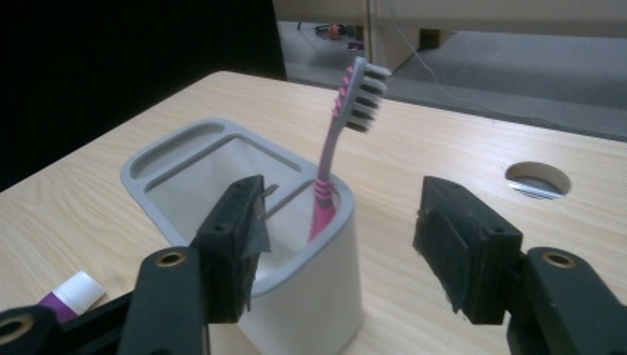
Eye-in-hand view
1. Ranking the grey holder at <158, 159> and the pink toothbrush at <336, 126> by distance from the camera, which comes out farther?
the grey holder
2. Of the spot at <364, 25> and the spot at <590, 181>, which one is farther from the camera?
the spot at <364, 25>
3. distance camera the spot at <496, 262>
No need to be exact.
3 inches
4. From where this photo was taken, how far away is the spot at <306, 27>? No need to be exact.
104 inches
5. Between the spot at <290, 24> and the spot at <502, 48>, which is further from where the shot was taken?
the spot at <290, 24>
